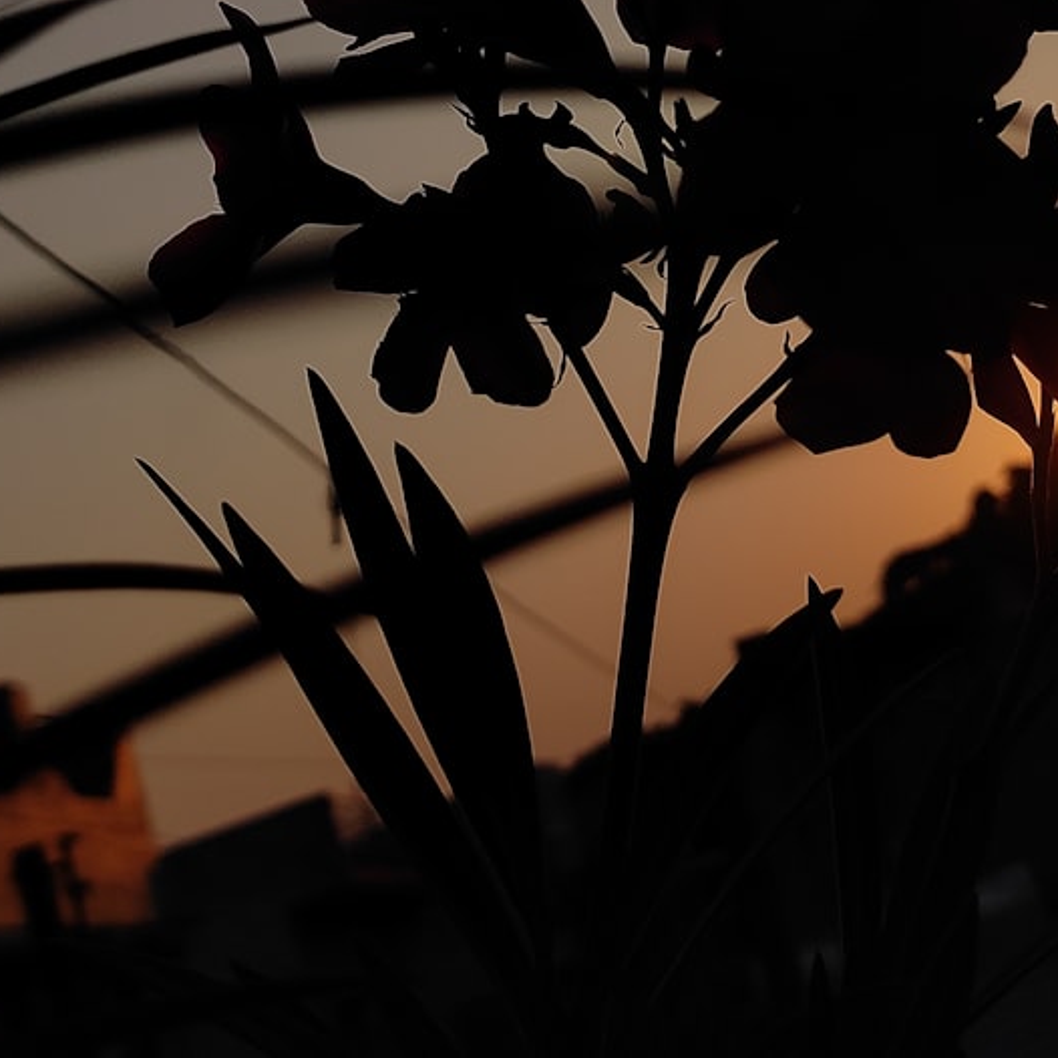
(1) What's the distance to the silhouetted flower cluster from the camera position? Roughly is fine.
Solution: about 43 centimeters
